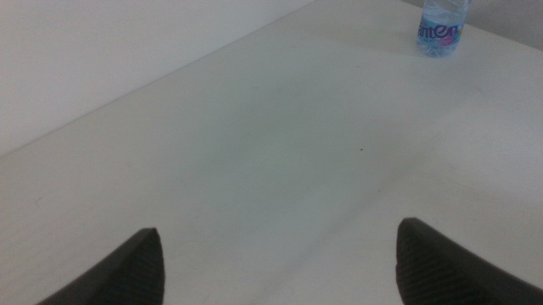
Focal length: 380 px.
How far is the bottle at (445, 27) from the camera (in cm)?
55.6
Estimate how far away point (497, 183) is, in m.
0.431
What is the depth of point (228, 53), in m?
0.672
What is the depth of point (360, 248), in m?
0.391
